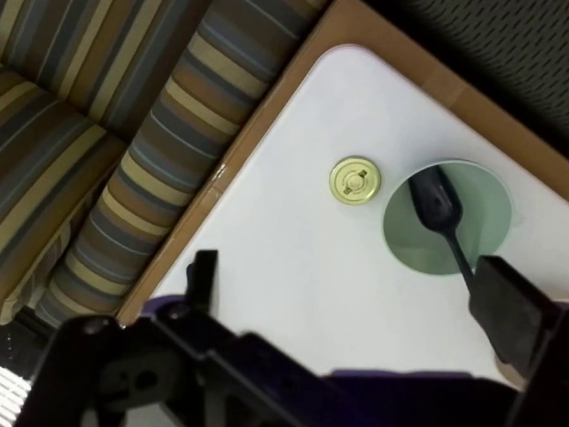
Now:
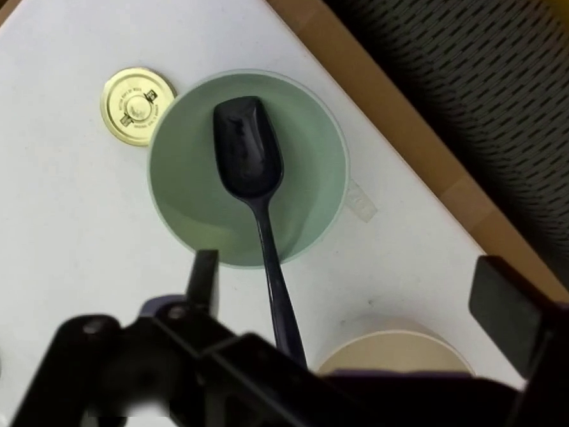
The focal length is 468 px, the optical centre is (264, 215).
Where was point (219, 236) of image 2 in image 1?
[424, 256]
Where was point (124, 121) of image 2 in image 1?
[345, 191]
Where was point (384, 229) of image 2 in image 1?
[531, 229]
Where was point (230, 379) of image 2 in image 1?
on the gripper
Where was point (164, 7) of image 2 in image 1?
[364, 116]
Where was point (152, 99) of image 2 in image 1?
[363, 175]
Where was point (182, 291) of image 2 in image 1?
[390, 289]
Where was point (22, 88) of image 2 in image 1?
[276, 181]
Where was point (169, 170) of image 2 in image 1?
[389, 221]
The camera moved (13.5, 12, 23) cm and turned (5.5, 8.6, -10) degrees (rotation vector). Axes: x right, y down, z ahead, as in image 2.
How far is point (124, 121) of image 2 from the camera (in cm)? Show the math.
In image 1: (345, 191)
Lens distortion: small
Without the rotation = (345, 191) rotated by (-5.5, -8.6, 10) degrees = (273, 244)
Parallax in x = 273 - 124 = 149 px
Pixels from centre = 273 - 264 = 9 px
Depth = (focal length × move right - pixels from centre × move ahead) / parallax = (468 × 13.5 - 9 × 23) / 149 = (6318 - 207) / 149 = 6111 / 149 = 41.0 cm
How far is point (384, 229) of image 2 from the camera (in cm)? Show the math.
In image 1: (531, 229)
Lens distortion: small
Without the rotation = (531, 229) rotated by (-5.5, -8.6, 10) degrees = (438, 309)
Parallax in y = 309 - 229 = 80 px
Pixels from centre = 309 - 215 = 94 px
Depth = (focal length × move down - pixels from centre × move ahead) / parallax = (468 × 12 - 94 × 23) / 80 = (5616 - 2162) / 80 = 3454 / 80 = 43.2 cm
